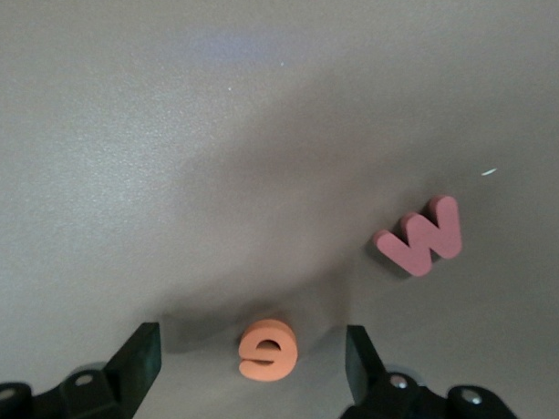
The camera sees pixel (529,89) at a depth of 5.6 in.
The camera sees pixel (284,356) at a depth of 6.0 in.
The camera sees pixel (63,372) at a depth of 6.3 in.
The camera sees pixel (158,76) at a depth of 5.5 in.
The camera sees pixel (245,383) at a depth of 6.4 in.
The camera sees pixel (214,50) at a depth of 5.5 in.
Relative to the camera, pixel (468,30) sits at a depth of 5.4 in.
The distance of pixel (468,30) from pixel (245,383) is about 7.0 in.
